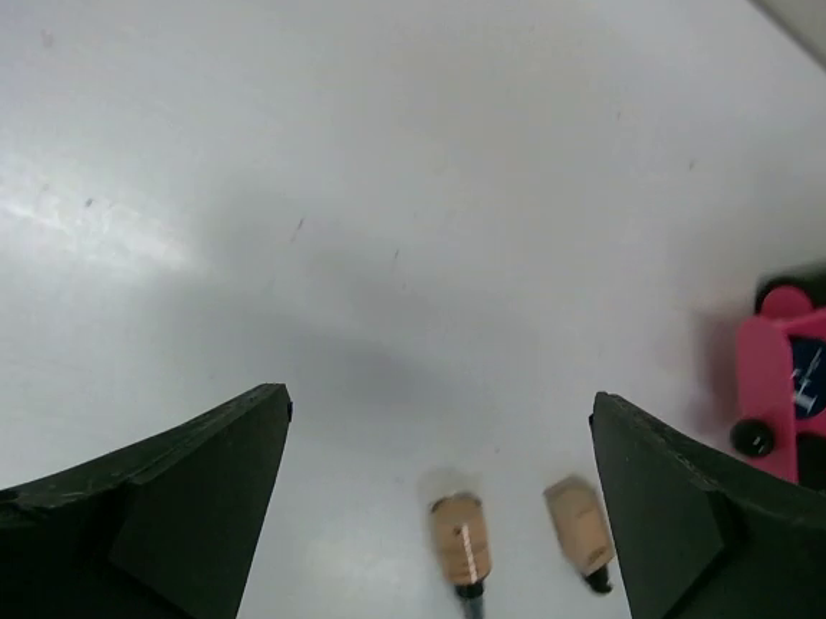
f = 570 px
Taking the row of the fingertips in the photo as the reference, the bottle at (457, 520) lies below it.
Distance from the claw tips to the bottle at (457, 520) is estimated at 257 millimeters.
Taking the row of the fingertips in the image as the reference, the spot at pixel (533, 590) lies below it.
